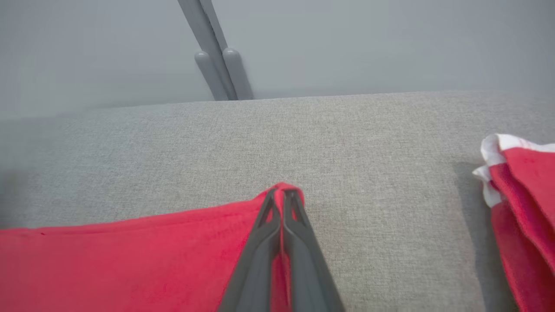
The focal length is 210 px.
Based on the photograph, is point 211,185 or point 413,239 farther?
point 211,185

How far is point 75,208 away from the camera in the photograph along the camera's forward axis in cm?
18.4

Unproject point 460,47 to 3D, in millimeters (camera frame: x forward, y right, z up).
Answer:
(407, 369, 250)

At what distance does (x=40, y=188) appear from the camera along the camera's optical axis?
0.662ft

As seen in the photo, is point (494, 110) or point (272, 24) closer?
point (494, 110)

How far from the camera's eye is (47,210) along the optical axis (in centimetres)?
18.7

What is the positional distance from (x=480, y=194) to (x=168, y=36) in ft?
1.94

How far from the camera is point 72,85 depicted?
626 millimetres

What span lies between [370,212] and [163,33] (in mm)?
553

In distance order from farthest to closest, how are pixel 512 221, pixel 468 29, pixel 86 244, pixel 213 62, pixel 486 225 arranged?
pixel 213 62 > pixel 468 29 > pixel 86 244 > pixel 486 225 > pixel 512 221

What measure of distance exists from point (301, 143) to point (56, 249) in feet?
0.72

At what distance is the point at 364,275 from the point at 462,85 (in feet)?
1.89

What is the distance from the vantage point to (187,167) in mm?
192

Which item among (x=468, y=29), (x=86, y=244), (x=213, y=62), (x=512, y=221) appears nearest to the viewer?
(x=512, y=221)

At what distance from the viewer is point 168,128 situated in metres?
0.22

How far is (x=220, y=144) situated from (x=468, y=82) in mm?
589

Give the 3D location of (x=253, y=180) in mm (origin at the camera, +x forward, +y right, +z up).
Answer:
(178, -18, -6)

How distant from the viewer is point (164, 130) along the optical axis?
222mm

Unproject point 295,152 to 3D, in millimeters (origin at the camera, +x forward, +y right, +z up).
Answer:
(188, 18, 19)

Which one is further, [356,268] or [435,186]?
[435,186]

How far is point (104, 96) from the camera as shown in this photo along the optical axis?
0.66m

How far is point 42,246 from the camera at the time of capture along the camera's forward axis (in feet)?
0.56

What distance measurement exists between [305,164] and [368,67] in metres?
0.42
